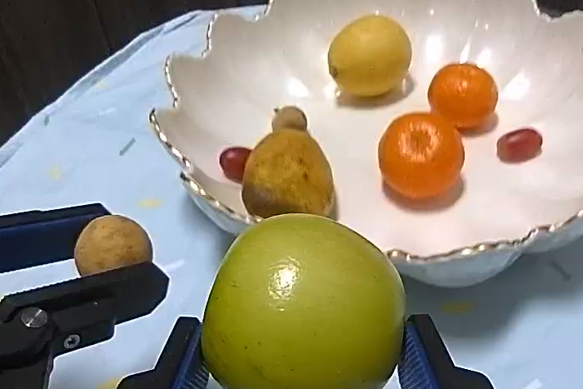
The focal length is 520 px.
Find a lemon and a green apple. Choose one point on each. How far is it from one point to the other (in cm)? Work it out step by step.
Lemon: at (371, 49), depth ≈ 32.2 cm
Green apple: at (306, 305), depth ≈ 9.7 cm
Gap across the image ≈ 12.3 cm
Depth gap = 32.2 − 9.7 = 22.5 cm
Straight-line distance = √(gap across the image² + depth gap²) = √(12.3² + 22.5²) = 25.6 cm
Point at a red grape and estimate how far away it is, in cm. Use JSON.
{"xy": [524, 143], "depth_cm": 28.6}
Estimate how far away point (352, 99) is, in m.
0.358
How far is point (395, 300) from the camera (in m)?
0.107
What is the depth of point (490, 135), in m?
0.313
